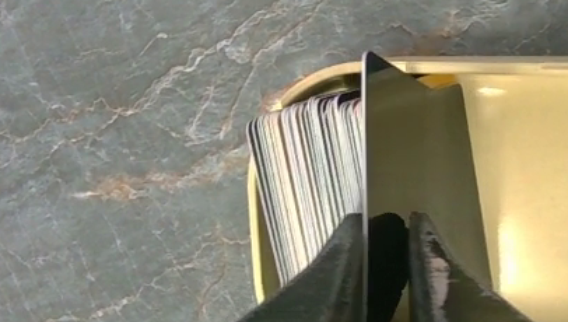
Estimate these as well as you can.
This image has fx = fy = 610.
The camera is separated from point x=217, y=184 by 0.241 m.
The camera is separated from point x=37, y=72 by 0.271 m.
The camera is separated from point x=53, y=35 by 0.263 m.
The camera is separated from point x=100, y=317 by 0.286 m.
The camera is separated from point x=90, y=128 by 0.264 m.
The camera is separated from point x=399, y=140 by 0.141 m.
